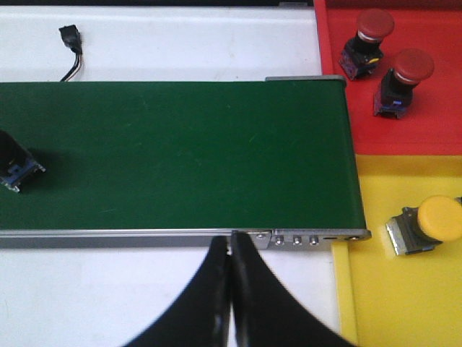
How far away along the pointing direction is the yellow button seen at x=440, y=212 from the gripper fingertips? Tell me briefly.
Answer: I'd say 15.7 cm.
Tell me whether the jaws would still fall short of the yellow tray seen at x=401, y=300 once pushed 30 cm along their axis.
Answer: no
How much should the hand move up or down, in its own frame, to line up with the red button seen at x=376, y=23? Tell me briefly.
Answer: Go 7.8 cm up.
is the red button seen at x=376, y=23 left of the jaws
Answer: no
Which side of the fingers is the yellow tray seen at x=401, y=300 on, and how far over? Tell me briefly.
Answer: Just about 15.4 cm to the right.
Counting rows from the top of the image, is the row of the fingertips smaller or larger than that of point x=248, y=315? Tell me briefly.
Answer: The row number is smaller for the fingertips.
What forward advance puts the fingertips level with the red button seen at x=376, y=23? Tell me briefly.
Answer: It's 29.9 cm.
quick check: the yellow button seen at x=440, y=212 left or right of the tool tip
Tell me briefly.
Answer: right
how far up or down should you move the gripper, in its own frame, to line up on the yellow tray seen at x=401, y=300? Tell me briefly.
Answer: Go 16.0 cm down.
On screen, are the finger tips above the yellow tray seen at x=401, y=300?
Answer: Yes.
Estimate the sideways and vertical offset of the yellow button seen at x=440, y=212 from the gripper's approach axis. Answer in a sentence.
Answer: The gripper should go 16.4 cm to the right and 6.5 cm down.
